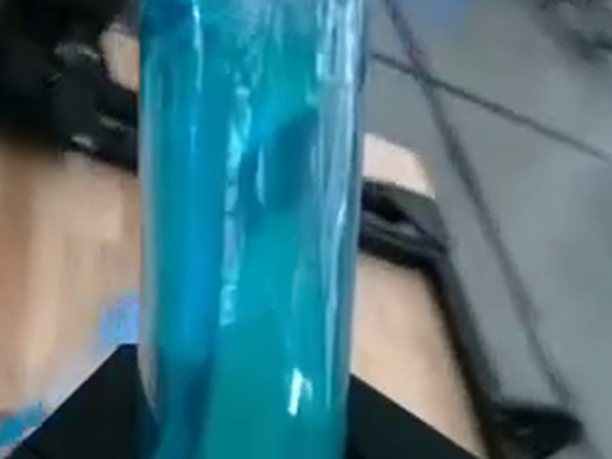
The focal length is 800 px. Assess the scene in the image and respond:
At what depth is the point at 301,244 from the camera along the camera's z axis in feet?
0.23

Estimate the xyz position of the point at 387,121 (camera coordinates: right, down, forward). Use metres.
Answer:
(0.274, -0.388, 2.999)

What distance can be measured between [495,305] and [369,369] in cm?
206.3

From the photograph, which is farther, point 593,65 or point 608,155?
point 593,65

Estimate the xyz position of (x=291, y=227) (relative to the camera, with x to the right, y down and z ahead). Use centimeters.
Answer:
(-0.2, 0.0, 7.1)

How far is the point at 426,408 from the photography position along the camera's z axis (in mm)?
575

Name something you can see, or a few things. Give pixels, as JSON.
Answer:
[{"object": "clear blue tube", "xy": [244, 266]}]

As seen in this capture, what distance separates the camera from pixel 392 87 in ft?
10.58

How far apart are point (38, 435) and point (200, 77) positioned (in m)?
0.04

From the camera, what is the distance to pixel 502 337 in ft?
8.08

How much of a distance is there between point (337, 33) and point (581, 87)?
4.64m

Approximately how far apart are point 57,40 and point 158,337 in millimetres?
471

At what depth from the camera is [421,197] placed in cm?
74.5

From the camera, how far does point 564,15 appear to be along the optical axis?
5066 millimetres

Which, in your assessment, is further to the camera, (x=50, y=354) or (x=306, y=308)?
(x=50, y=354)

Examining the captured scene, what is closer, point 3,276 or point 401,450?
point 401,450

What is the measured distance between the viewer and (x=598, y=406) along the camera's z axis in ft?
8.24

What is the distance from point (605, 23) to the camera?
195.90 inches
